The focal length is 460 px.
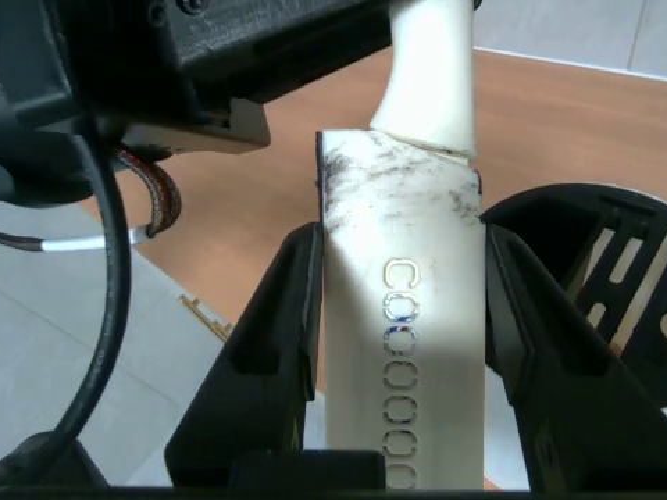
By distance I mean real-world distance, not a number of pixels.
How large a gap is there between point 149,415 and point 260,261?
0.814 metres

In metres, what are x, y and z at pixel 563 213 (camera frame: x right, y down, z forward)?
(0.141, -0.023, 0.265)

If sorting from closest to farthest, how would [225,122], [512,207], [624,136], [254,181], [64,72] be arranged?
[64,72] < [225,122] < [512,207] < [624,136] < [254,181]

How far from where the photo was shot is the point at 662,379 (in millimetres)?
194

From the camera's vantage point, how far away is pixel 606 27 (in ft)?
1.858

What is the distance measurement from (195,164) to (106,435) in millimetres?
754

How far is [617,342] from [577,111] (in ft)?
1.621

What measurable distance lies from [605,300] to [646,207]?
6.8 cm

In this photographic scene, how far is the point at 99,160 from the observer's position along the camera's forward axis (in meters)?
0.140

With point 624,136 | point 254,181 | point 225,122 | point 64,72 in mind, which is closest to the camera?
point 64,72

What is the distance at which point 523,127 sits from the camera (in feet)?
2.034

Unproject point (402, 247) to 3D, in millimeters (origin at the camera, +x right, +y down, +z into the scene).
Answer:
(20, -1, 129)

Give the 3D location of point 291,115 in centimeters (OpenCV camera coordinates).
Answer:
(-7.6, -24.5, 83.2)

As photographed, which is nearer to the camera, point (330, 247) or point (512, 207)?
point (330, 247)

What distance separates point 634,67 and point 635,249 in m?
0.484

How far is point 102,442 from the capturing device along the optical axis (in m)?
1.139

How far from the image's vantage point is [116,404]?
3.710 feet

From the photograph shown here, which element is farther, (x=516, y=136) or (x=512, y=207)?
(x=516, y=136)

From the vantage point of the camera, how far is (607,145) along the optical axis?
1.798 feet

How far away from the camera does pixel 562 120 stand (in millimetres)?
603

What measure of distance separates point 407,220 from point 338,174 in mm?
26

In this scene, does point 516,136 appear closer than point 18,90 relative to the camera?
No

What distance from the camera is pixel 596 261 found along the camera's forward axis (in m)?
0.244
